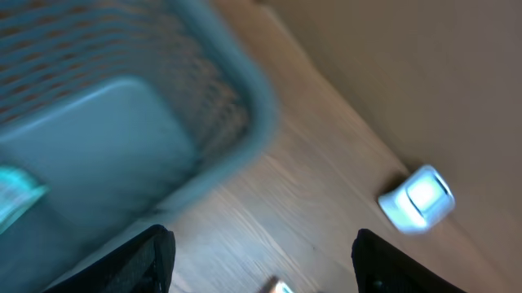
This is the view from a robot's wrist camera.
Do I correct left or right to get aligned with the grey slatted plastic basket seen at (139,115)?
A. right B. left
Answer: B. left
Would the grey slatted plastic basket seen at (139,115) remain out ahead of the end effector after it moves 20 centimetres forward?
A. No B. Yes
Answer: B. Yes
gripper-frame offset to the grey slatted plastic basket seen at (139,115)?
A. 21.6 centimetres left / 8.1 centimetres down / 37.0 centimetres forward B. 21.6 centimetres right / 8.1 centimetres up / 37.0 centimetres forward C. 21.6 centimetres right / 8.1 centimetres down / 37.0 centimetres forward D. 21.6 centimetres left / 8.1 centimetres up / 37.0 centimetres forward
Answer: A. 21.6 centimetres left / 8.1 centimetres down / 37.0 centimetres forward
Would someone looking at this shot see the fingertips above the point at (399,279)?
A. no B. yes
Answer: B. yes
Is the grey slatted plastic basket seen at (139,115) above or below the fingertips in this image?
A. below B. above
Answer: B. above
